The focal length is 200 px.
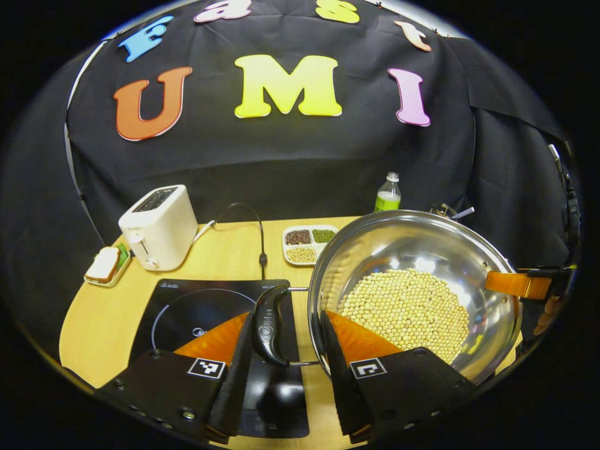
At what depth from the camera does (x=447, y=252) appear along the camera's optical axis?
21.3 centimetres

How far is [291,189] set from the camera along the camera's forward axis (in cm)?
67.8

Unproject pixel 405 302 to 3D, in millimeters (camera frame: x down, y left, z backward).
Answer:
(97, -119, -186)

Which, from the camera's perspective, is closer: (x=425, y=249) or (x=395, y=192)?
(x=425, y=249)

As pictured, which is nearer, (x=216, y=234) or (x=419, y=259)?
(x=419, y=259)

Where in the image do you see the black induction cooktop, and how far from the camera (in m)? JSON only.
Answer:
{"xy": [188, 310], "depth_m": 0.263}

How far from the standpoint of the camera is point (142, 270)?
369 millimetres

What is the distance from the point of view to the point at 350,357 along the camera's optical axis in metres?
0.07

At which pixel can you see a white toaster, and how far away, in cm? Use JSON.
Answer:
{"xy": [160, 226], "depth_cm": 33.8}

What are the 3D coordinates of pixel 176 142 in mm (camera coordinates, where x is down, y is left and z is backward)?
(-307, 397, -507)

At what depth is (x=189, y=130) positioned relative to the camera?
502 millimetres

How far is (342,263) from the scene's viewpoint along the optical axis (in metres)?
0.20

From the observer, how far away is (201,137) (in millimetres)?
526

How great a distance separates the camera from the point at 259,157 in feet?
1.98

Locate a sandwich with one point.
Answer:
[106,265]

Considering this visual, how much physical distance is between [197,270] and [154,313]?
0.17 meters

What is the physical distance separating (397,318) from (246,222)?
51.5cm

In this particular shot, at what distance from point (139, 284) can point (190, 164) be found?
44.2 centimetres

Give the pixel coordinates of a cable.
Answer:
(264, 259)

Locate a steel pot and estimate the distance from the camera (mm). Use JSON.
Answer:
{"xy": [414, 240], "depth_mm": 227}

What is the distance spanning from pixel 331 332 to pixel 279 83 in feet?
2.36

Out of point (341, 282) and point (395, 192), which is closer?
point (341, 282)
